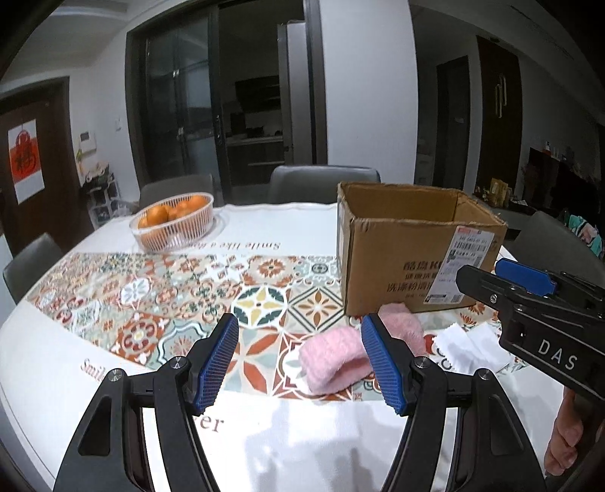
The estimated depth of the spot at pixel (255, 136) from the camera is 334.1 centimetres.
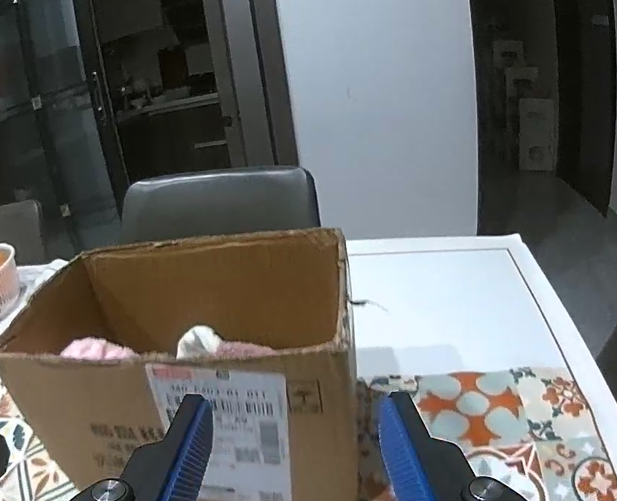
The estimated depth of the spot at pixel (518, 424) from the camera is 31.9 centimetres.
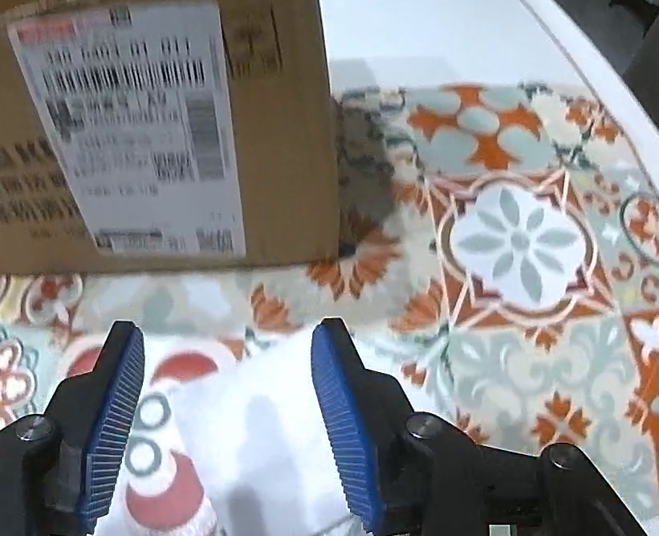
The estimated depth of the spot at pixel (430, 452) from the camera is 8.0 centimetres.
